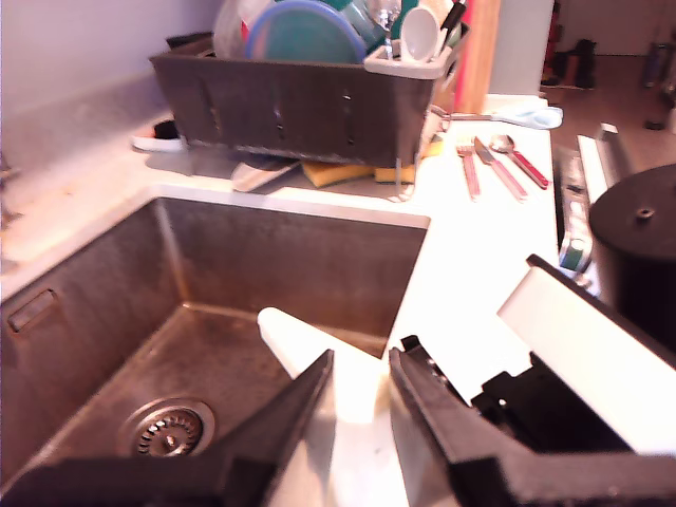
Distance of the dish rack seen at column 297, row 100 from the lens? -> The depth is 55 cm.
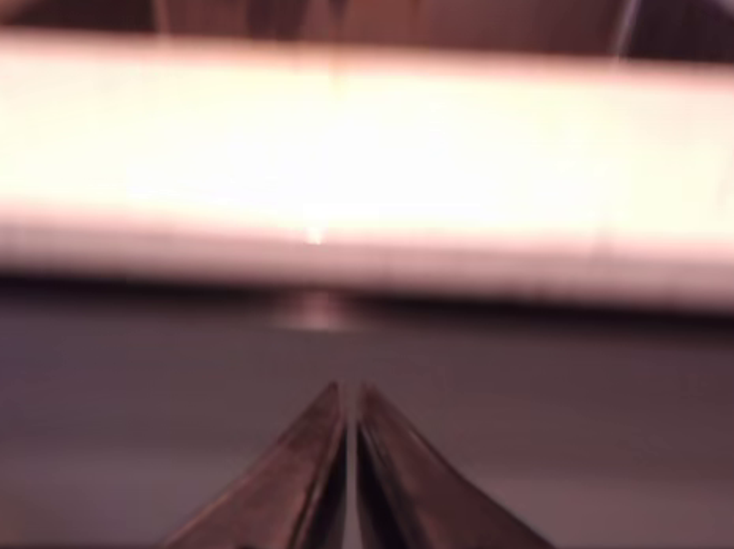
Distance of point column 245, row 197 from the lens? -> The depth is 20 cm.
